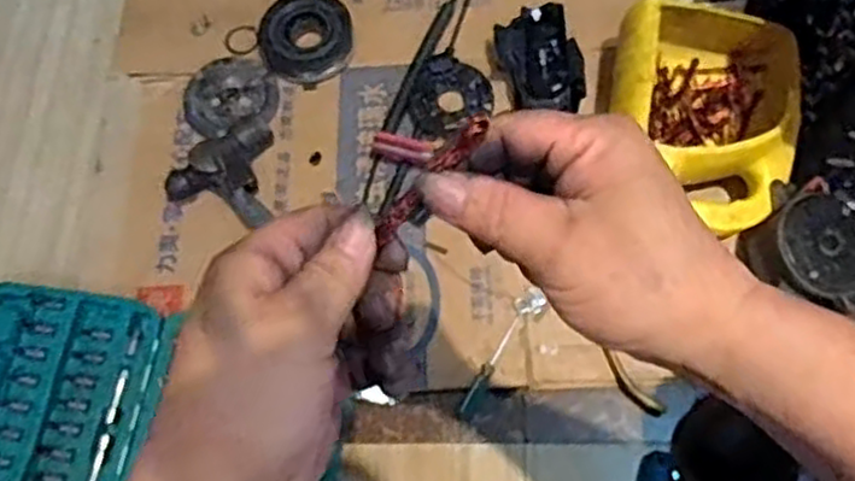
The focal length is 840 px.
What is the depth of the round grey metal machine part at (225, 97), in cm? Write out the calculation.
Edges: (182, 98), (280, 97)
Actual size ≈ 10.8 cm
Size in the image = sqrt((280 - 182)^2 + (98 - 97)^2) = 98 px
Depth = focal length * actual size / size in the image = 840 * 10.8 / 98 = 92.6 cm
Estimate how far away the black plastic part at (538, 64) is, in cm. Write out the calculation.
Edges: (547, 2), (547, 109)
Actual size ≈ 11.4 cm
Size in the image = 109 - 2 = 107 px
Depth = focal length * actual size / size in the image = 840 * 11.4 / 107 = 89.5 cm
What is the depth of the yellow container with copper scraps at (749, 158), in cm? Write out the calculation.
Edges: (720, 8), (720, 238)
Actual size ≈ 23.0 cm
Size in the image = 238 - 8 = 230 px
Depth = focal length * actual size / size in the image = 840 * 23.0 / 230 = 84.0 cm
